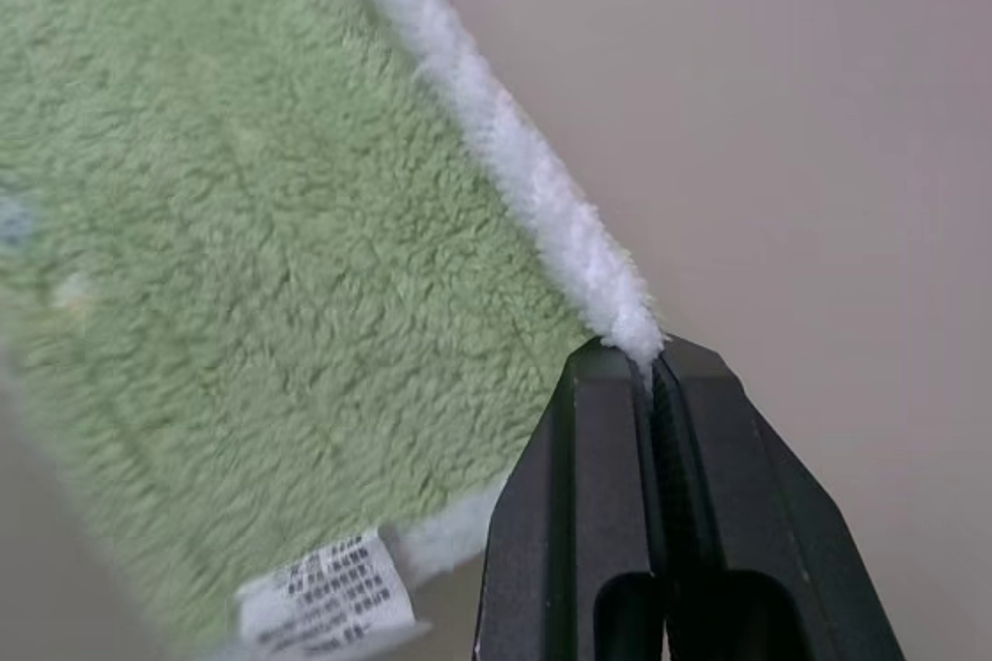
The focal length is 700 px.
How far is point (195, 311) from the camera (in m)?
0.11
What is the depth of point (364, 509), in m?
0.10
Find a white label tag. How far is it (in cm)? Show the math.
Location: (332, 608)
Opposite edges: (249, 648), (399, 577)
Apparent size = sqrt((399 - 249)^2 + (648 - 577)^2) = 166 px
Actual size: about 2.4 cm
Distance from the camera = focal length * actual size / apparent size = 700 * 2.4 / 166 = 10.1 cm
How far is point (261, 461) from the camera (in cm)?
10.3
